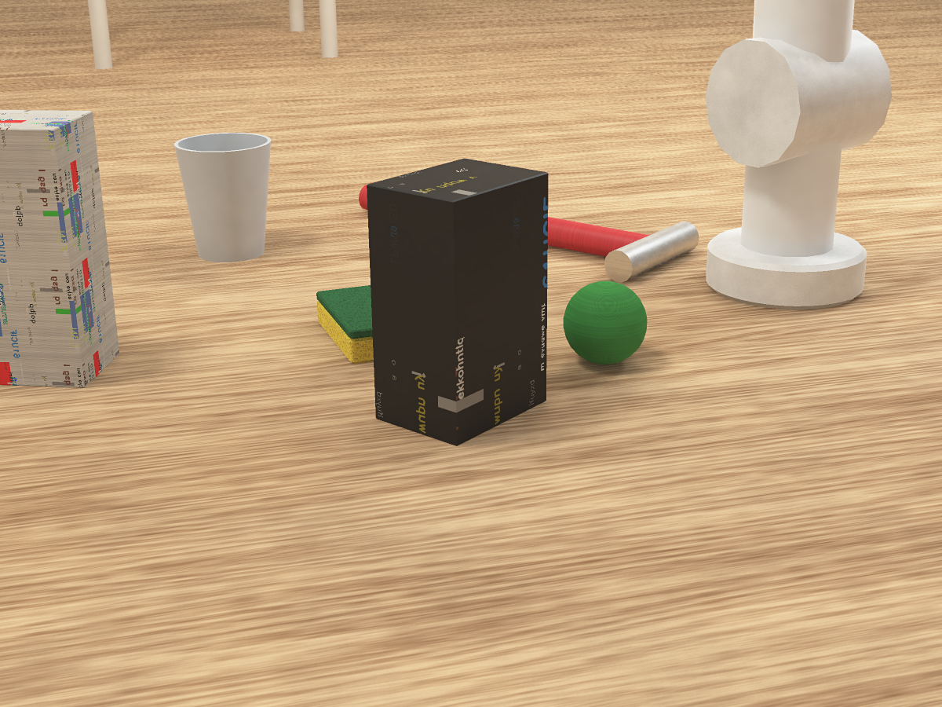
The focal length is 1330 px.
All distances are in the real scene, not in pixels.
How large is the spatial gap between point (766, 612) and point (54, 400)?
48.3cm

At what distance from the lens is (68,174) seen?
839 millimetres

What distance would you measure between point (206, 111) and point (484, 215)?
115.1 centimetres

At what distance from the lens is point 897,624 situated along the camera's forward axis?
0.599 meters

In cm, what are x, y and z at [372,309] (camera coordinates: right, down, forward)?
(-5.9, -2.7, 79.6)

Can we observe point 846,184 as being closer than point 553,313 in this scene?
No

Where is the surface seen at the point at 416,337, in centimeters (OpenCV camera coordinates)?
(-3.2, -0.9, 77.9)

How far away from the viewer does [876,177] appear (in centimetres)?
141.0

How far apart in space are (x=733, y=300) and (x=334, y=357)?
12.64 inches

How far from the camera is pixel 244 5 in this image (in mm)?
3105

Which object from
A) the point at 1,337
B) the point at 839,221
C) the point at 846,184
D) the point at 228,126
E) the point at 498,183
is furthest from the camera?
the point at 228,126

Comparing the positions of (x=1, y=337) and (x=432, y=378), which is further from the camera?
(x=1, y=337)

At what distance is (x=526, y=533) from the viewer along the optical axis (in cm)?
68.2

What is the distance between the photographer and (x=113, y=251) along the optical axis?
3.865ft

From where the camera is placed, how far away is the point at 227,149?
117.4cm

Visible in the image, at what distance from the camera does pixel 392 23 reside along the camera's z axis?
2.730 m

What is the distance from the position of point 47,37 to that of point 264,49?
496mm
